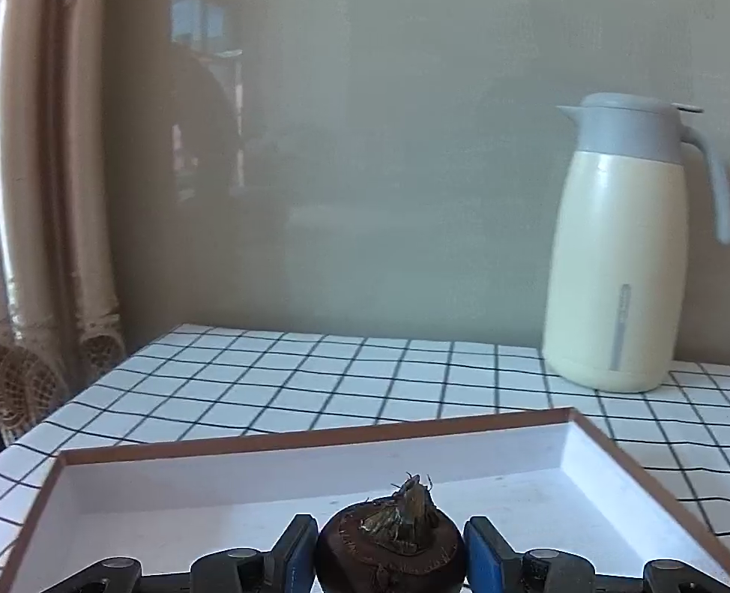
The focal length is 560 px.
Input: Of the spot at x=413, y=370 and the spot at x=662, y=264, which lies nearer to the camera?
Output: the spot at x=662, y=264
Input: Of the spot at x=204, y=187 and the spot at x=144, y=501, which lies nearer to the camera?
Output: the spot at x=144, y=501
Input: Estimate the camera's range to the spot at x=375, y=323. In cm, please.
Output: approximately 65.6 cm
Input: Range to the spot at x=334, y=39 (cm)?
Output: approximately 59.3 cm
